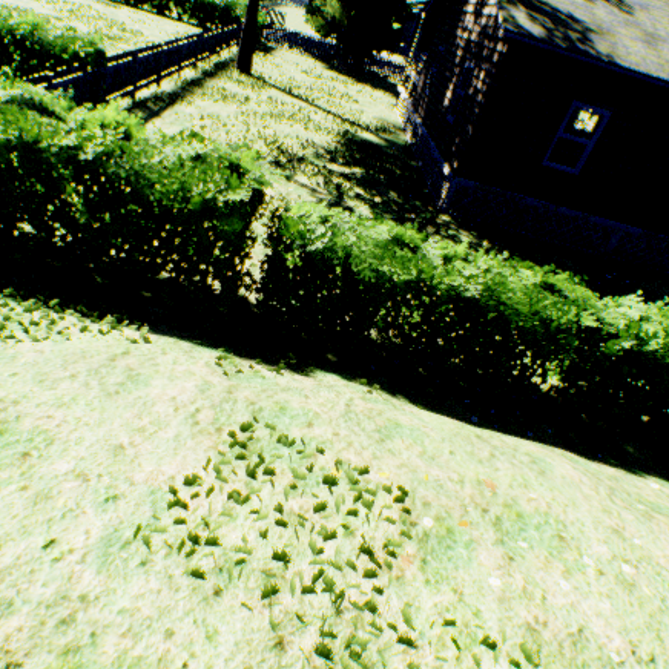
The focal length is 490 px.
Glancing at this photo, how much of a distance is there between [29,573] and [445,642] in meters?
2.34

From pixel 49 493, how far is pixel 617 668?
3605mm

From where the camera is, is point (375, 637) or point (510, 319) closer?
point (375, 637)

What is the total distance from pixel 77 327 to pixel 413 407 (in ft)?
13.5

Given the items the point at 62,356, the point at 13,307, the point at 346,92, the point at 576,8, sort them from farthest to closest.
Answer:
the point at 346,92 → the point at 576,8 → the point at 13,307 → the point at 62,356

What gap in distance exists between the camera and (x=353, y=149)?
1687cm

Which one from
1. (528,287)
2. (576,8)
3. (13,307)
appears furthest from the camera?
(576,8)

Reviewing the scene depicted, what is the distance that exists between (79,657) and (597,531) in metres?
3.73

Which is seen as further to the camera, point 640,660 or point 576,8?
point 576,8

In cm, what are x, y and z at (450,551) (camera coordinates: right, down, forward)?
(80, 151, 346)

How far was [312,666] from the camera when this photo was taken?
8.37ft

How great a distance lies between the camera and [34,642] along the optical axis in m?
2.38

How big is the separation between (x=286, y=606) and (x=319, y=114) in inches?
802

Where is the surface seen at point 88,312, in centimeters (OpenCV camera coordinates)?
(-311, -28, 609)

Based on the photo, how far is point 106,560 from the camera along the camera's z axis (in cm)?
279

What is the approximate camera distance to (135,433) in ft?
12.6

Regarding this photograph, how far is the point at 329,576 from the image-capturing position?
9.64ft

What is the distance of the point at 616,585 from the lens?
138 inches

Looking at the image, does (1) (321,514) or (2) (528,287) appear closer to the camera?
(1) (321,514)

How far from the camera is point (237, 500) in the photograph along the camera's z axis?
336 centimetres

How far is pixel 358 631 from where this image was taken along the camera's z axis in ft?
9.08

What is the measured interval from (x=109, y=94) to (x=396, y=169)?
8.75 m

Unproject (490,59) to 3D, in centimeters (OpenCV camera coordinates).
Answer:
(389, -693, 1242)
